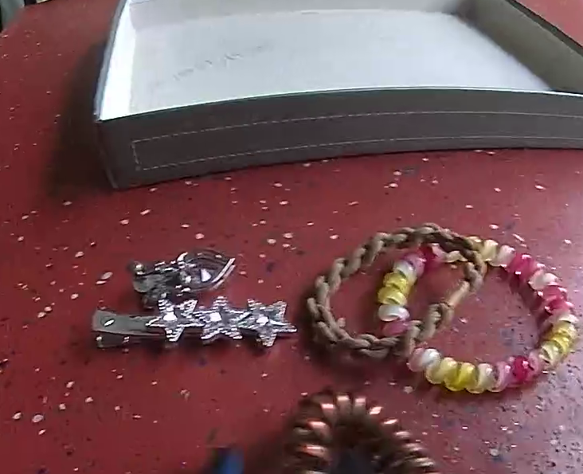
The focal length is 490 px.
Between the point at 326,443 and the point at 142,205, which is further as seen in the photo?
the point at 142,205

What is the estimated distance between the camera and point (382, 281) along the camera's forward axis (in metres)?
0.17

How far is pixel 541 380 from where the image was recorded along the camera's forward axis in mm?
146

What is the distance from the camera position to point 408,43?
325 mm

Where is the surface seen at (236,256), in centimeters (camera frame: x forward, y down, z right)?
(18.2, 0.7, -2.0)

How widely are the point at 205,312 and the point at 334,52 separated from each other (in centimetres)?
21.5

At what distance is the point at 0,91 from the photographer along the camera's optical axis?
0.31 metres

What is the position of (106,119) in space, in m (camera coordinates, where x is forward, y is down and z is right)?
(0.182, -0.049, -0.072)

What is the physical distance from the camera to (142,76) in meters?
0.28

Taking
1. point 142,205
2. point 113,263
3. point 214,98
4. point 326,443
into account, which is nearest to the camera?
point 326,443

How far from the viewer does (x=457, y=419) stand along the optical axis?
136 millimetres

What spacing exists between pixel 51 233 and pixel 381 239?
136 millimetres

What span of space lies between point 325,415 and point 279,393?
2.2 cm

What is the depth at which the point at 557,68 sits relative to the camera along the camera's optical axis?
0.30m

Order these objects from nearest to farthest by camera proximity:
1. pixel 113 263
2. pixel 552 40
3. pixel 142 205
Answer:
pixel 113 263 → pixel 142 205 → pixel 552 40

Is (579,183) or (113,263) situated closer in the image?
(113,263)

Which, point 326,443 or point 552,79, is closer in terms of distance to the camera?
point 326,443

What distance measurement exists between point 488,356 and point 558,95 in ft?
0.48

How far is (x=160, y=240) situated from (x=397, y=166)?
11.0cm

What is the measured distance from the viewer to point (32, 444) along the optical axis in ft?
0.42

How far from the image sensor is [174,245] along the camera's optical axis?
186 millimetres

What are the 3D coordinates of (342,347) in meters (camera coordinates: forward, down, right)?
(0.147, 0.034, 0.016)

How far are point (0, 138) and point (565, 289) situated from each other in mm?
306
